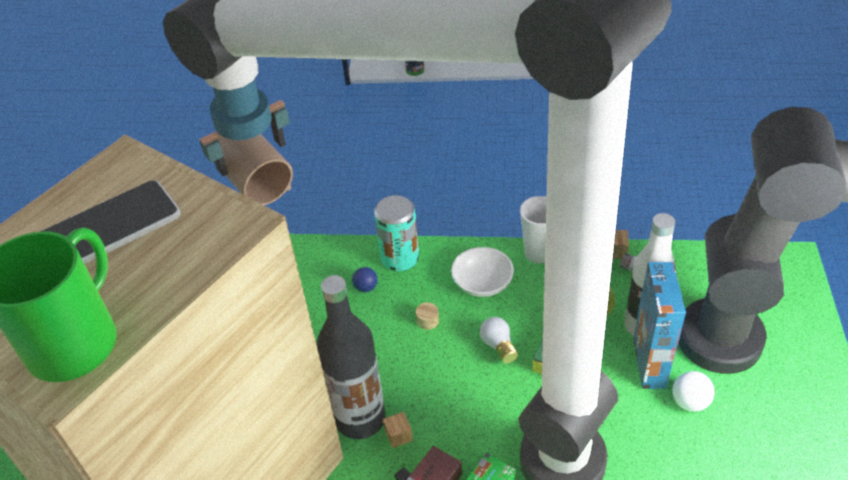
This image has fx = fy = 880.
What's the depth to the cube @ (398, 430)? [m]
Roughly 1.24 meters.
How far from the camera would you say the cylinder @ (427, 316) is? [m]
Depth: 1.39 meters.
I want to know how far the surface at (703, 456) is from the camera. [m]
The camera is 1.22 meters from the surface at (703, 456).
What depth does the camera see the ball @ (693, 391) at? [m]
Depth: 1.24 meters.
Depth estimate for the cup @ (534, 230), please. [m]
The cup @ (534, 230) sits about 1.42 meters away.
Is the surface at (842, 316) located more distant from the camera compared to the surface at (375, 387)? (yes/no)
yes
Can you tell how far the surface at (693, 318) is from the camera? [m]
Maybe 1.34 meters.
In three-dimensional space, how far apart are the cube @ (398, 430) and the ball @ (693, 391)? [m]
I'd say 0.42 meters.
